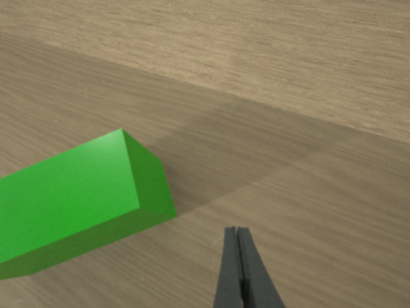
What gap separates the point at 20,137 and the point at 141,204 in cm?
18.9

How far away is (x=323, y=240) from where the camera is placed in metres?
0.150

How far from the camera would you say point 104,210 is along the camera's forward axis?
120 millimetres

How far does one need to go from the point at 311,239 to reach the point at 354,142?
0.077 metres

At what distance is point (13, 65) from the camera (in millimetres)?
269

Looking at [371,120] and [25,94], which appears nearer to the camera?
[25,94]

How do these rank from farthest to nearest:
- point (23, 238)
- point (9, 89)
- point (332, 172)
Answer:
point (9, 89), point (332, 172), point (23, 238)

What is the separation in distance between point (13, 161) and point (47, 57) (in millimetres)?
121

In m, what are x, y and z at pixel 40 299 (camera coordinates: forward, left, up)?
(0.174, 0.121, -0.107)

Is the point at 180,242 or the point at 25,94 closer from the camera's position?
the point at 180,242

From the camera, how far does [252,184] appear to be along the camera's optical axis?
171 mm

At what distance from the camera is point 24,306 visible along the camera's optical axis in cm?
17.5

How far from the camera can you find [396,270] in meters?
0.137

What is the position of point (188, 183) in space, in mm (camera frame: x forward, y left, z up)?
(181, 13, -23)

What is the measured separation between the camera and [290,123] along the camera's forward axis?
7.13 inches

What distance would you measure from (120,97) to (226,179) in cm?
13.0

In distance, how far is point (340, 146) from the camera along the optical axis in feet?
0.550
